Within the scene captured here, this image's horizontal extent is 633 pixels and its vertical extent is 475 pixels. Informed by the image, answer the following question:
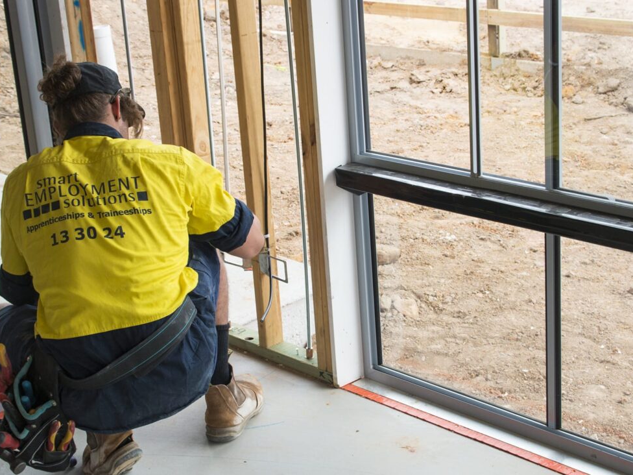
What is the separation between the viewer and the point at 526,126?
88.9 inches

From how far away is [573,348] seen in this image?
7.81 ft

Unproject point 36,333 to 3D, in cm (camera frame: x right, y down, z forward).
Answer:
(-78, 27, 220)

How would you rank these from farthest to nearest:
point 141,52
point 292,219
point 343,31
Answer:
point 141,52 → point 292,219 → point 343,31

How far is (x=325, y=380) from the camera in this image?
117 inches

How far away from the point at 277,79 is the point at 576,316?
1.65 metres

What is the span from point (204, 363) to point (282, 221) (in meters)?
1.90

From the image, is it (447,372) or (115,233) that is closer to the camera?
(115,233)

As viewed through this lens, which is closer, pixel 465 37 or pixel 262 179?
pixel 465 37

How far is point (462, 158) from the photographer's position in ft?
8.16

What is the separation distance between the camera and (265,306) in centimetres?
311

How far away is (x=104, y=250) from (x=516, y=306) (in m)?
1.27

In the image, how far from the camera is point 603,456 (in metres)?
2.37

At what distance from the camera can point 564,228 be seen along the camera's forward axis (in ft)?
7.10

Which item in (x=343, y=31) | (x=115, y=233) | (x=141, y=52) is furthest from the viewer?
(x=141, y=52)

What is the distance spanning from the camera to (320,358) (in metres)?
2.96

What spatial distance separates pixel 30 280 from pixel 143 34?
2.73 m

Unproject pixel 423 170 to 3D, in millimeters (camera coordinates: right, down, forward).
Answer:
(345, -217, 2568)

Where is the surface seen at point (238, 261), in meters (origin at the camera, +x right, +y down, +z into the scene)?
(-0.38, 0.12, 3.90)

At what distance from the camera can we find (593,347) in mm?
2334

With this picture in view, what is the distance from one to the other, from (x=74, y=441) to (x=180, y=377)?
0.74m

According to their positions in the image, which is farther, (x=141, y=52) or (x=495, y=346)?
(x=141, y=52)

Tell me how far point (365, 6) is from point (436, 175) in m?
0.60
